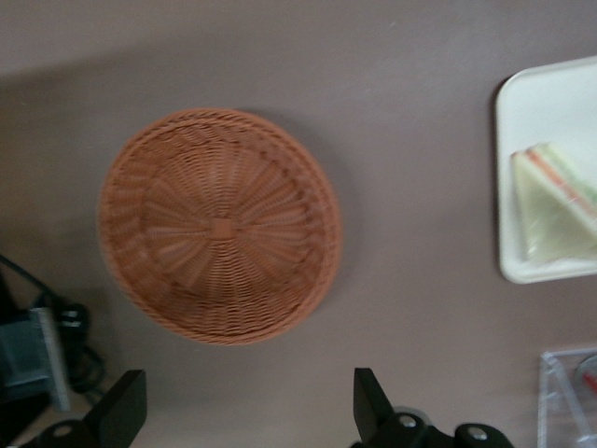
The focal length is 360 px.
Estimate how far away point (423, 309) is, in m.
0.50
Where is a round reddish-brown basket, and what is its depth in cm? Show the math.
Location: (220, 229)
Edge pixels: (100, 226), (340, 226)
Size in the image = 340 − 100 = 240 px
Physical size ≈ 28.8 cm
Distance from the camera = focal length × physical size ÷ size in the image = 360 × 28.8 ÷ 240 = 43.2 cm
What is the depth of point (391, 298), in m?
0.50
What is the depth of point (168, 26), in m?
0.42
